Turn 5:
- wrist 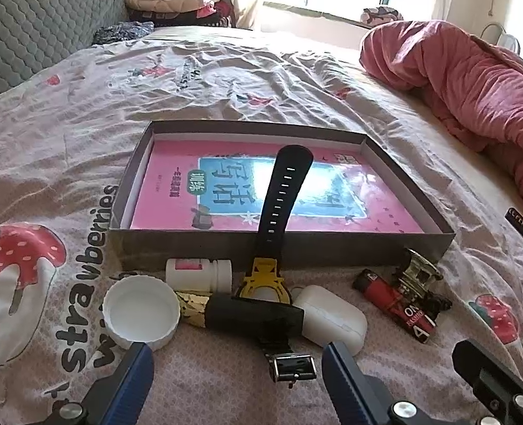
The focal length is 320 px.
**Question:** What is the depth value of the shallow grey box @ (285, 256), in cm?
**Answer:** 23.8 cm

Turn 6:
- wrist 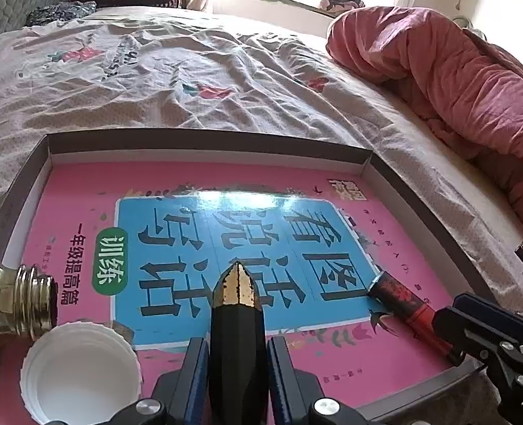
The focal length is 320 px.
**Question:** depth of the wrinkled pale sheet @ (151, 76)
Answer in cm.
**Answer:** 39.2 cm

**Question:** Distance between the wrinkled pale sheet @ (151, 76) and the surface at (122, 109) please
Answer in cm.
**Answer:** 11.5 cm

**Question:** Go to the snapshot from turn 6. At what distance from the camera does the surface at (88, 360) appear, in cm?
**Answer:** 9.8 cm

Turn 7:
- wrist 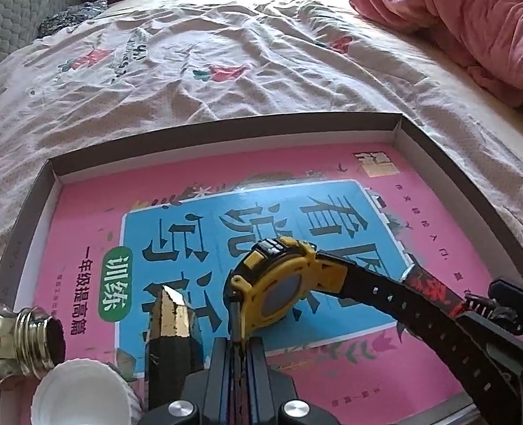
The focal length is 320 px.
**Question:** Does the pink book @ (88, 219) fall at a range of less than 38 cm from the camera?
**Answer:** yes

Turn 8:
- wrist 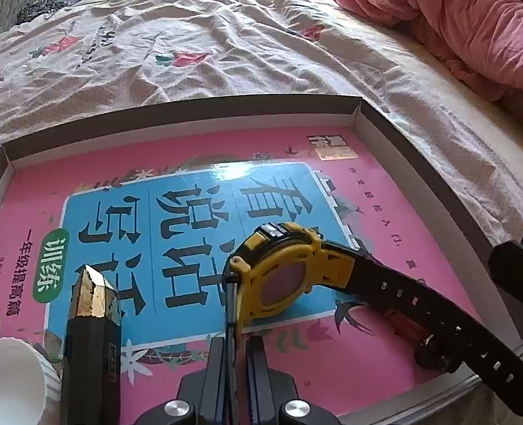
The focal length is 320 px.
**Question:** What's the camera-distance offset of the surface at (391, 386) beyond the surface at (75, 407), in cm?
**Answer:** 3.4 cm

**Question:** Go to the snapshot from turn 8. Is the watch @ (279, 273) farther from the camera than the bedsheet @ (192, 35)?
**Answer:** no

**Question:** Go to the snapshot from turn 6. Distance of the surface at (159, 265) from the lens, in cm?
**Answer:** 16.5 cm

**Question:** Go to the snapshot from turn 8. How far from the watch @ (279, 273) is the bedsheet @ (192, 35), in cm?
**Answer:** 43.6 cm

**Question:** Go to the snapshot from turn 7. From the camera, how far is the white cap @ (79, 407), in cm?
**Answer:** 9.6 cm

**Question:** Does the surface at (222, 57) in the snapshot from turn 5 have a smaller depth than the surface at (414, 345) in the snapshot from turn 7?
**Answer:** no

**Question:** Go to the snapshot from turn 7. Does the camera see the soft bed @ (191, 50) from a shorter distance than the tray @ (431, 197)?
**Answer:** no

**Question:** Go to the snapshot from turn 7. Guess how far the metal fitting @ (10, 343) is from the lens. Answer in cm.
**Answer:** 9.3 cm

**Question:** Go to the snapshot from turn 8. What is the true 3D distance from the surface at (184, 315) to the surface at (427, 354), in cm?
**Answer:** 11.2 cm

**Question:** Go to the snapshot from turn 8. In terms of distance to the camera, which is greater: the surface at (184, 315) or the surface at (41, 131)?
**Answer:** the surface at (41, 131)

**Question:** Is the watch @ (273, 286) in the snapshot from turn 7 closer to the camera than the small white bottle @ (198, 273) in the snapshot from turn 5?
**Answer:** yes

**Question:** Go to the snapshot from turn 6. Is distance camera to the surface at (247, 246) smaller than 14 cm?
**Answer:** no

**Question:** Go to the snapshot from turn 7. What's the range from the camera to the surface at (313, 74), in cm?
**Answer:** 38.3 cm

